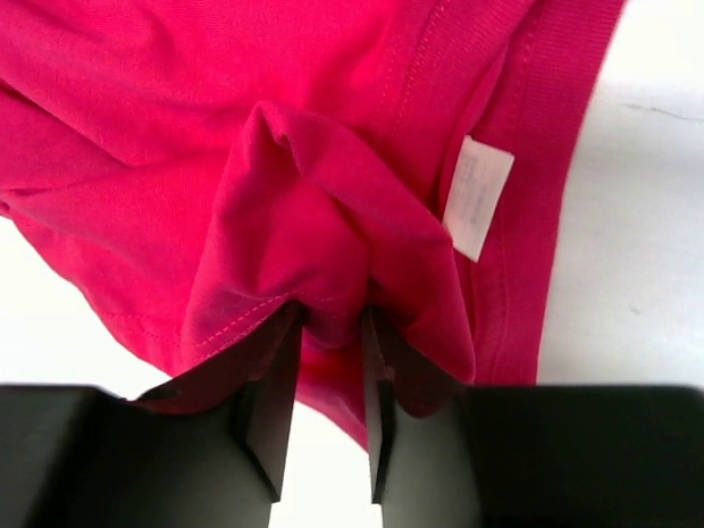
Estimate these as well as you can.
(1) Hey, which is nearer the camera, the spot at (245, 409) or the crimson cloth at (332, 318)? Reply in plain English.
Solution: Depth-wise, of the spot at (245, 409) and the crimson cloth at (332, 318), the nearer is the spot at (245, 409).
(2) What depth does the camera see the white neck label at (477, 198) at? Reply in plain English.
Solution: The camera sees the white neck label at (477, 198) at a depth of 0.125 meters.
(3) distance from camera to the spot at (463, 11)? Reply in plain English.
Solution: In camera coordinates, the spot at (463, 11) has a depth of 0.106 meters.
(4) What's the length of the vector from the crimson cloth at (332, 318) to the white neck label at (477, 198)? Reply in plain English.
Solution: The estimated distance from the white neck label at (477, 198) to the crimson cloth at (332, 318) is 0.056 meters.
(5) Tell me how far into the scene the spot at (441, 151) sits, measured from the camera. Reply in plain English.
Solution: From the viewpoint of this photo, the spot at (441, 151) is 0.124 meters away.
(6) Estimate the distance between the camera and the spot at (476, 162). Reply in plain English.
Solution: From the lens, the spot at (476, 162) is about 0.122 meters away.
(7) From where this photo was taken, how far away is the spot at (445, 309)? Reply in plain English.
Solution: Measured from the camera, the spot at (445, 309) is 0.129 meters away.
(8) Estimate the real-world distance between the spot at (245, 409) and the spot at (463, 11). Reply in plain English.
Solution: Between the spot at (245, 409) and the spot at (463, 11), the distance is 0.101 meters.
